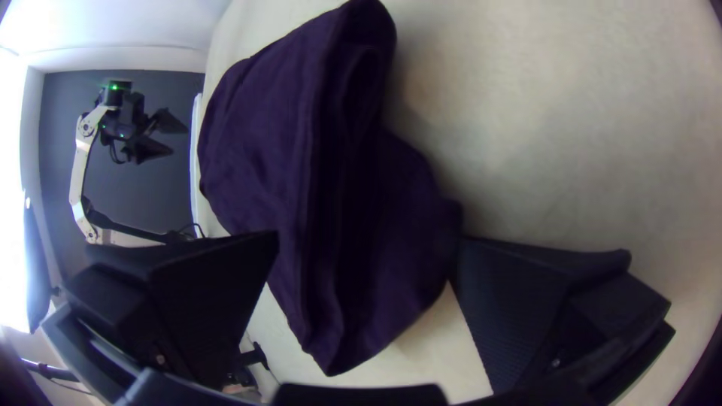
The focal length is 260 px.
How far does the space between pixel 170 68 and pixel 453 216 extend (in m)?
1.77

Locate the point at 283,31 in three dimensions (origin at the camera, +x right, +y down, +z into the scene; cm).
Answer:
(-7.1, -13.0, 20.4)

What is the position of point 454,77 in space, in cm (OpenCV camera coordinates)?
(3.7, -3.8, 9.5)

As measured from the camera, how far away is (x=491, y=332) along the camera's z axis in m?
0.06

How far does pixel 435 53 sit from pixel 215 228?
56.8cm

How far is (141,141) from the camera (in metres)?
0.32

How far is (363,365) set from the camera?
0.15 metres

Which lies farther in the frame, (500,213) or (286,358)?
(286,358)

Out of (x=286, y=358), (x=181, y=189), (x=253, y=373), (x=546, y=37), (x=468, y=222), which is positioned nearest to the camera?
(x=546, y=37)

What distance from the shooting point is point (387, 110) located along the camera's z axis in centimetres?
12.2

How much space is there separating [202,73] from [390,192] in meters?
1.83

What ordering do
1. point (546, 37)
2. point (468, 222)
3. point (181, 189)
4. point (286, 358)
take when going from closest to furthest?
point (546, 37), point (468, 222), point (286, 358), point (181, 189)

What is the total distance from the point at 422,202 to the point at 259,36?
0.890 ft

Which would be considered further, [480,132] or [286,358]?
[286,358]

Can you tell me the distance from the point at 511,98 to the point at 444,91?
2.9cm

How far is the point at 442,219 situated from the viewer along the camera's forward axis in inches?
3.47

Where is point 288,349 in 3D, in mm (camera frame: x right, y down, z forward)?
(-91, 222, 258)

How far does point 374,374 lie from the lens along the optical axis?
0.14 metres

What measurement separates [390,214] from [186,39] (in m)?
1.19

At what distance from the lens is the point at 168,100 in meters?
1.29

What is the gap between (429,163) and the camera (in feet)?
0.34

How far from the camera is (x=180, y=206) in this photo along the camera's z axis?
4.227 ft

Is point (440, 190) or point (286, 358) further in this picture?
point (286, 358)
